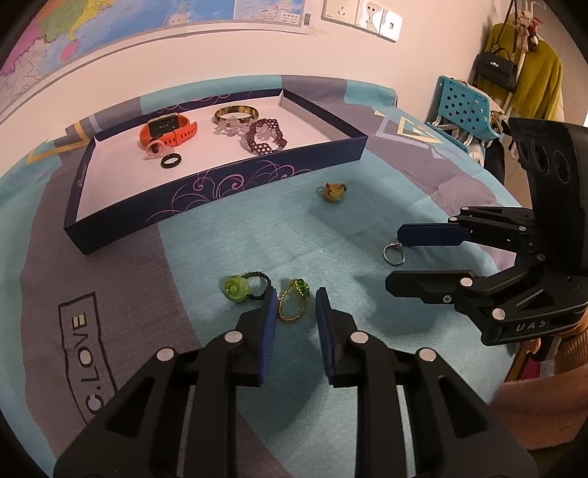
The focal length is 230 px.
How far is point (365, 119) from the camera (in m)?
0.35
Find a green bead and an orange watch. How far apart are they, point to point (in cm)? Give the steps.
Green bead: pixel (237, 288), depth ~ 12.3 cm
Orange watch: pixel (178, 133), depth ~ 20.8 cm
Offset in the image plane ~ 17.4 cm
Depth offset = 20.8 - 12.3 = 8.5 cm
Straight-line distance = sqrt(offset in the image plane**2 + depth offset**2) = sqrt(17.4**2 + 8.5**2) = 19.4 cm
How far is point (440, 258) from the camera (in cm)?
16.5
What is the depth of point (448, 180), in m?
0.24
